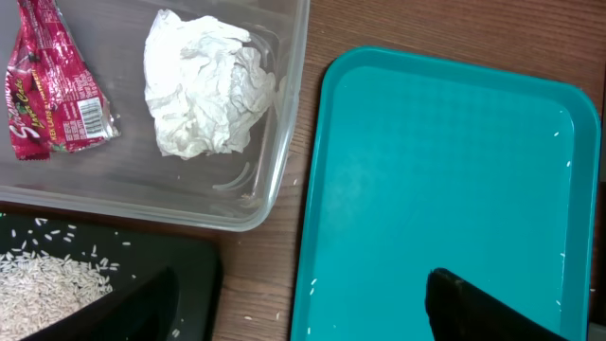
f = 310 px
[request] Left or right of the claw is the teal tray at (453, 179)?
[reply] Right!
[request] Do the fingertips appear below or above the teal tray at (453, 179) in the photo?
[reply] Below
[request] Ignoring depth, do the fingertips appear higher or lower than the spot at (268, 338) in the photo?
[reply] Higher
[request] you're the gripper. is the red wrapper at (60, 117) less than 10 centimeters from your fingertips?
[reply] no
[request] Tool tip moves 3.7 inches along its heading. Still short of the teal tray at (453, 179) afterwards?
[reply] yes
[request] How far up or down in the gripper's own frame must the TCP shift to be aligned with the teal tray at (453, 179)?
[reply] Down: 7.2 centimeters
